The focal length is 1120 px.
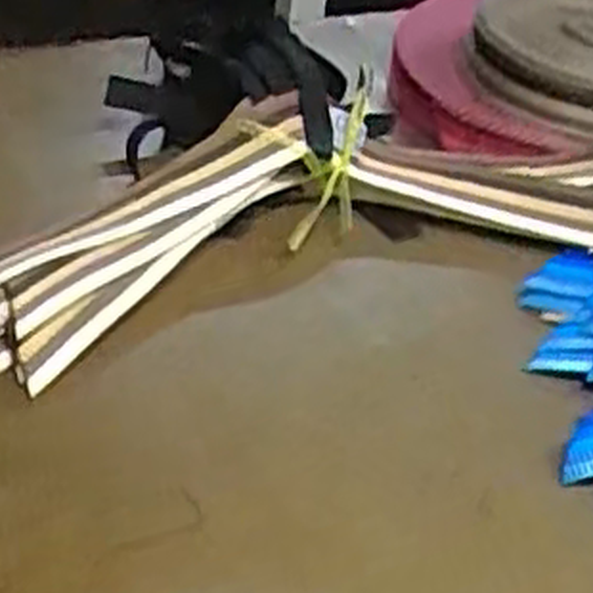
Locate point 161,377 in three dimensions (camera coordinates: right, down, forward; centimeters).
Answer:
(-5.6, 3.4, 45.9)

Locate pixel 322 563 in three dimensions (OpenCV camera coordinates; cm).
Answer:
(0.9, 9.6, 39.5)

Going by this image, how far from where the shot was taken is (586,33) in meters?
0.687

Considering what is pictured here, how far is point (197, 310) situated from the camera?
1.623 feet

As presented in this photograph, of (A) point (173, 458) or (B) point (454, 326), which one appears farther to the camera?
(B) point (454, 326)

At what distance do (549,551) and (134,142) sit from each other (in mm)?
295

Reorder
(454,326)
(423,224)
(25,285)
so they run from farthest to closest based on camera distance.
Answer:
(423,224)
(454,326)
(25,285)

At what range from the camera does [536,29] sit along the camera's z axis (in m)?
0.669

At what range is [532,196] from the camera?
0.578 meters

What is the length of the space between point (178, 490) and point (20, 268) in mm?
127

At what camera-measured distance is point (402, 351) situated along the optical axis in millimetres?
494

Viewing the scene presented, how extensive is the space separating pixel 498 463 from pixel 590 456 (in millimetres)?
36

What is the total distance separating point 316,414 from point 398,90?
269 millimetres

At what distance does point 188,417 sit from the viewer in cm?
44.1

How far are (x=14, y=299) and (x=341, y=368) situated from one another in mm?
139

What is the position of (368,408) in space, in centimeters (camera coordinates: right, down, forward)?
(2.9, 4.6, 45.6)

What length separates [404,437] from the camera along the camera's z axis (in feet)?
1.473

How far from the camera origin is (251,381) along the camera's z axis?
0.461 meters

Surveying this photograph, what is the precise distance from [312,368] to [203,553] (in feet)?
0.353

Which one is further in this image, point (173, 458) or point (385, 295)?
point (385, 295)

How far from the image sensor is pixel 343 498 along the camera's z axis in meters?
0.419

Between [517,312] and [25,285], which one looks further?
[517,312]

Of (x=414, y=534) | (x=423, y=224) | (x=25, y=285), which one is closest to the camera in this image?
(x=414, y=534)
